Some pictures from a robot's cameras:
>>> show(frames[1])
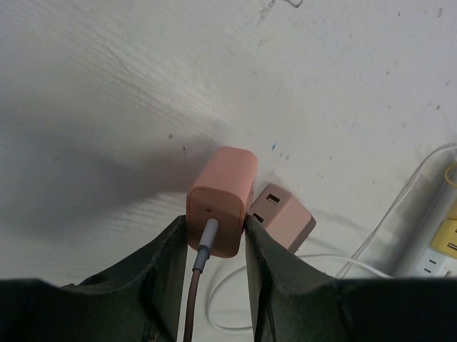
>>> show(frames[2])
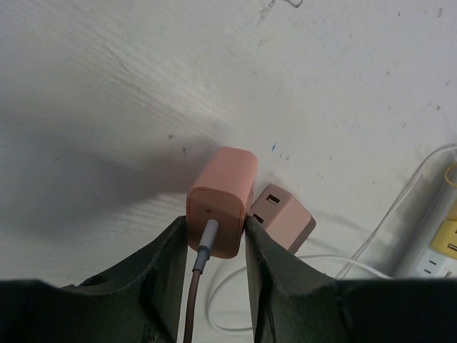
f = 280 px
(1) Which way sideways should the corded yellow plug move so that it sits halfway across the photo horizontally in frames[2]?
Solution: left
